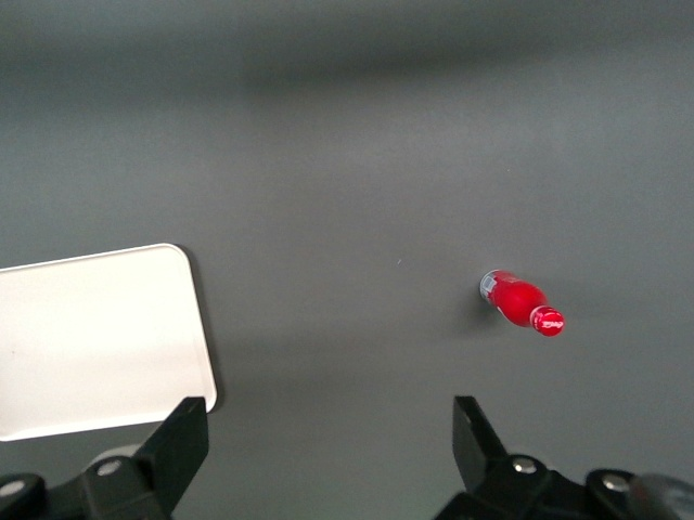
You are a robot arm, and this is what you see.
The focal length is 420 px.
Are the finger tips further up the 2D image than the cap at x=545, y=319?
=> No.
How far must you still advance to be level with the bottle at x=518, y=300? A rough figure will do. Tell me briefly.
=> Estimated 12 in.
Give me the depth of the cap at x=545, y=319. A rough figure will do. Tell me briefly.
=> Estimated at 16 in.
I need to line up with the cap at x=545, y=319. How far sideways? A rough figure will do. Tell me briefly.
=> For the cap at x=545, y=319: 8 in to the right.
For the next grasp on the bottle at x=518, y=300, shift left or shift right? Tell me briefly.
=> Right, as far as I can tell.
